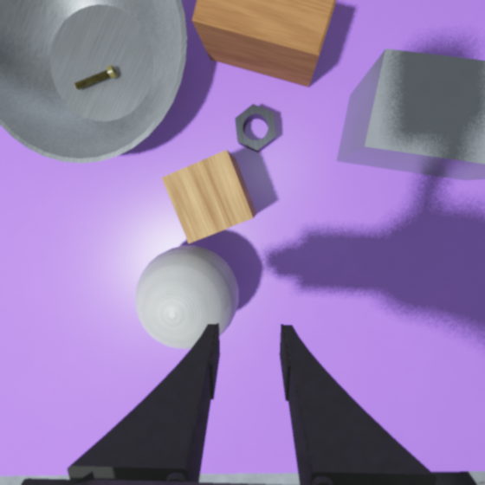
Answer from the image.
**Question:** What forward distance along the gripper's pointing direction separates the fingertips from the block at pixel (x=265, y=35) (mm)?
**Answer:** 61 millimeters

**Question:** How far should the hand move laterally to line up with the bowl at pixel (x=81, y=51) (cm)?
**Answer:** left by 11.9 centimeters

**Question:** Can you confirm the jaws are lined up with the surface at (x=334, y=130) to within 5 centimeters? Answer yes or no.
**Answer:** no

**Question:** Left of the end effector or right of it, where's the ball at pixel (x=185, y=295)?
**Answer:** left

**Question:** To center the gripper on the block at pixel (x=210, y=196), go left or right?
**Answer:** left

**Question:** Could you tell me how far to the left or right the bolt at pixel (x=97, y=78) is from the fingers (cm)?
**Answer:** left by 10.6 centimeters

